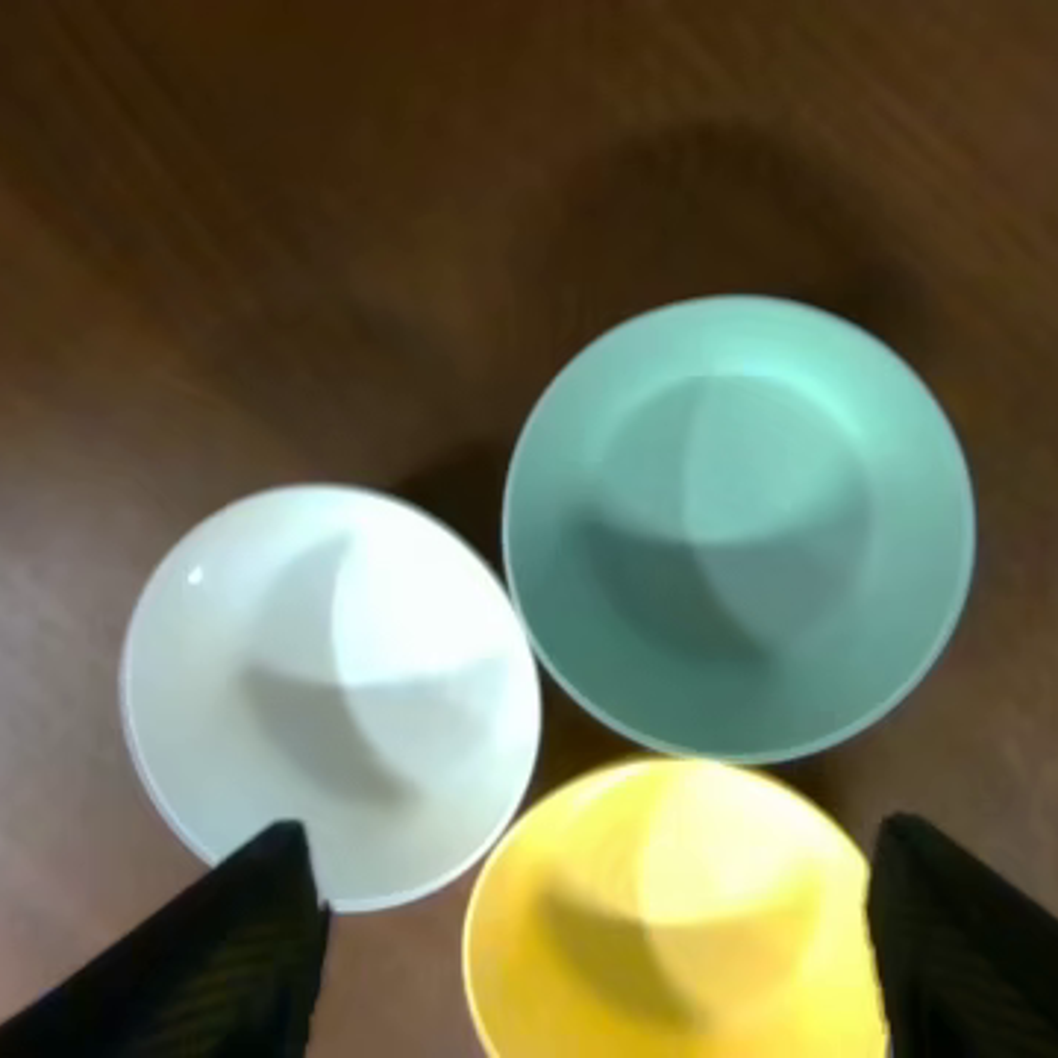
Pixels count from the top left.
* **the blue-green cup - width (cm):** 12.1
